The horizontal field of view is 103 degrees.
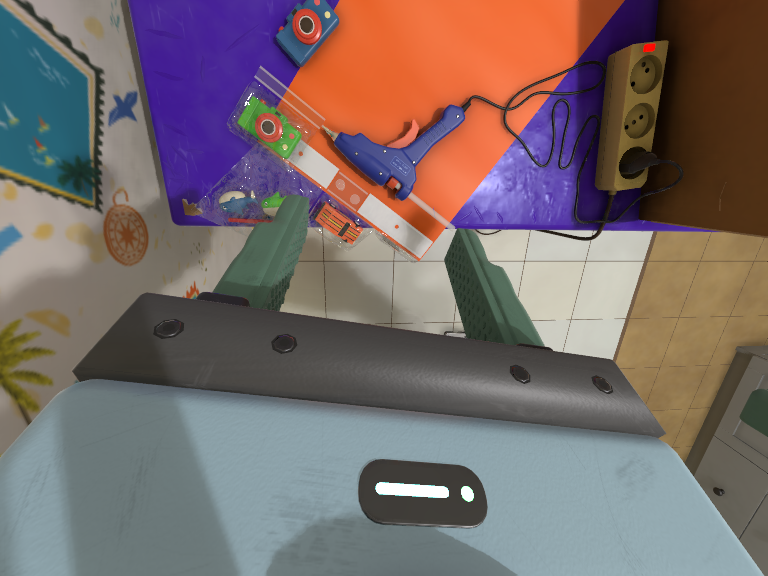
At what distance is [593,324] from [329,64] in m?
1.33

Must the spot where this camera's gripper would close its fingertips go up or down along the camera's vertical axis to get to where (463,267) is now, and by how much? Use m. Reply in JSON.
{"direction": "down", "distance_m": 0.019}

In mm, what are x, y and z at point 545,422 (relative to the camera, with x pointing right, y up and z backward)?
(31, -26, -59)

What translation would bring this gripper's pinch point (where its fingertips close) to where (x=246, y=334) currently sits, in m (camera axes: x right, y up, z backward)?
(-0.025, -0.037, 0.091)

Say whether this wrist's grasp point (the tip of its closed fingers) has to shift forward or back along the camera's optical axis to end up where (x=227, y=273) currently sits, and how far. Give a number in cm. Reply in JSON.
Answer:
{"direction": "back", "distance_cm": 6.1}

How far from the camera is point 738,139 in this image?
0.30m

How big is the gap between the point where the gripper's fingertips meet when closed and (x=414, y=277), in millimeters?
939

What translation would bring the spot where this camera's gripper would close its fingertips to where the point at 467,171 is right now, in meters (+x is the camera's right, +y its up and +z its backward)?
(0.106, 0.118, -0.233)

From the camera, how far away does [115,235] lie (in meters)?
0.34

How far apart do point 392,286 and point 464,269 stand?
0.95m

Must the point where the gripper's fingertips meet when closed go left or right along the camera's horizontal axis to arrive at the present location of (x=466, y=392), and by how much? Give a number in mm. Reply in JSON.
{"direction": "right", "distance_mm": 17}

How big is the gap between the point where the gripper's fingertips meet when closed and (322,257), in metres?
0.90

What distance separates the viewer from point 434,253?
1060mm

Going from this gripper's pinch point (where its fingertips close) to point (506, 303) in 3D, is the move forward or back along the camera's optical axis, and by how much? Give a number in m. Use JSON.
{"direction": "back", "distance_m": 0.043}

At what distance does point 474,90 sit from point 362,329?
0.39 m

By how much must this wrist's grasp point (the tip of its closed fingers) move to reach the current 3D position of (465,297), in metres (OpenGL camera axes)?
(0.035, -0.032, 0.024)

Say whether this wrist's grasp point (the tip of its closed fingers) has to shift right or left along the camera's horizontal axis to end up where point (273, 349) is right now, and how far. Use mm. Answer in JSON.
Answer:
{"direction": "left", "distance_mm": 20}

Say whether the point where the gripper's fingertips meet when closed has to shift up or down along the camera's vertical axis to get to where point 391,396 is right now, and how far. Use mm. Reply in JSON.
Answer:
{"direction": "down", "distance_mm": 48}

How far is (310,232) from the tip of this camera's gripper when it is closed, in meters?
0.89

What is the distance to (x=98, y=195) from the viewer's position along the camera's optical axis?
31.8cm
